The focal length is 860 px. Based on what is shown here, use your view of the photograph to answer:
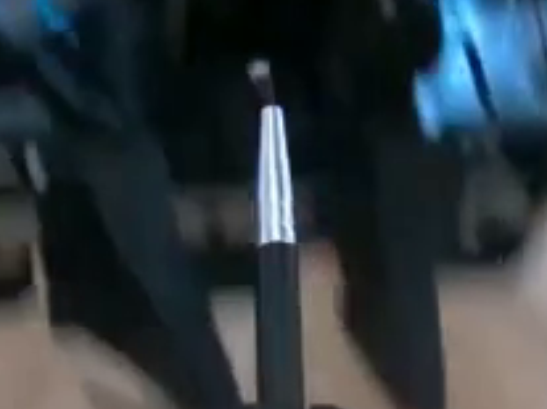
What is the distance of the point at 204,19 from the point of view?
219mm

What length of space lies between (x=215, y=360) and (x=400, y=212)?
0.07 m

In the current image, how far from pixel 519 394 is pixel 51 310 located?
25.8 centimetres

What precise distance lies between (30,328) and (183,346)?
1.019 feet

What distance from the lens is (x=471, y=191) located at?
25.0 cm

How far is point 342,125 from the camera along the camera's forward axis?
23.8 cm

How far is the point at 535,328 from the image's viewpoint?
46.3 centimetres

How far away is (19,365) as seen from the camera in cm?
42.7

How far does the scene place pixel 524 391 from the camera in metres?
0.41

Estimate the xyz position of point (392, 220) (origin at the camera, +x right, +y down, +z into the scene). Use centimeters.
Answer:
(2.9, 0.5, 21.8)

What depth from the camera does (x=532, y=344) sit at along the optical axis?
1.461 ft

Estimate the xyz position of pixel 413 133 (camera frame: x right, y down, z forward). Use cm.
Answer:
(3.6, -1.8, 23.2)

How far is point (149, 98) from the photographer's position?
0.23m

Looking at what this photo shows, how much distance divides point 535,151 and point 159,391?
126mm

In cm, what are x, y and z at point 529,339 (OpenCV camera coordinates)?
(13.2, 7.1, 45.1)

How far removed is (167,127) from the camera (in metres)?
0.23
